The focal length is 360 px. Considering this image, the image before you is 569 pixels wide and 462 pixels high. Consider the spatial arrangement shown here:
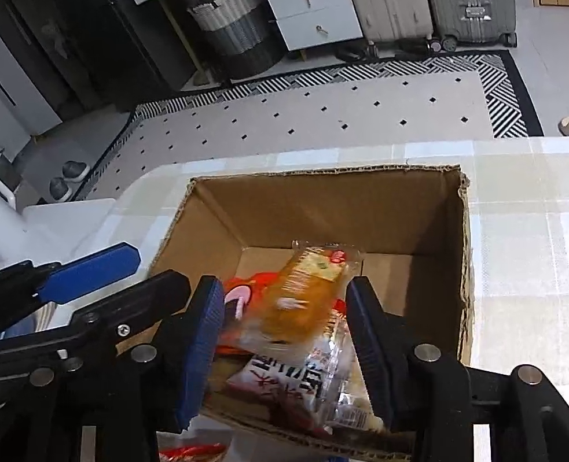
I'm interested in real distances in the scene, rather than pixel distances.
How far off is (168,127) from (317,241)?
160.2 centimetres

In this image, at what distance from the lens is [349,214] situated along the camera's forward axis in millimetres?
262

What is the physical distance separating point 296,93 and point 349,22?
16.36 inches

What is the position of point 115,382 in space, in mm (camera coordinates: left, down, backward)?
(37, 35, -68)

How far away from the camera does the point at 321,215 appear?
274mm

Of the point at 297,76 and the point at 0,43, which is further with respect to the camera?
the point at 0,43

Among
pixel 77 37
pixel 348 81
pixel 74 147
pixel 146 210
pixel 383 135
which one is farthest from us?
pixel 74 147

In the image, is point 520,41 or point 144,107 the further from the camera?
point 144,107

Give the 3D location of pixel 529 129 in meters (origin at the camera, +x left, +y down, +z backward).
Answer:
(-0.791, -0.307, -0.909)

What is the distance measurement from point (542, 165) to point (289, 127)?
1.128 meters

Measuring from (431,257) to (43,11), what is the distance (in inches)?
98.14

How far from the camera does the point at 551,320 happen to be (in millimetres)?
203

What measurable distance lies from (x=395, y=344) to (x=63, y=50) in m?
2.577

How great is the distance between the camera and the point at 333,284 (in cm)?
24.5

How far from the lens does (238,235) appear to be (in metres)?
0.333

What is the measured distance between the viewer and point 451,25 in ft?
3.979

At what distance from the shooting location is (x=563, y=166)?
0.261m

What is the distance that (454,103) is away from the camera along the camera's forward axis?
109.5 centimetres

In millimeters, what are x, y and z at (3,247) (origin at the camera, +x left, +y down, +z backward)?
(752, 64, -736)

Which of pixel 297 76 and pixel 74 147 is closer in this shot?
pixel 297 76

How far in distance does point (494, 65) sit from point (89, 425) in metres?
1.565

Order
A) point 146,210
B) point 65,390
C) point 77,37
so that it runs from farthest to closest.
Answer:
1. point 77,37
2. point 146,210
3. point 65,390

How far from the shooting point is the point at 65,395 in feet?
0.215
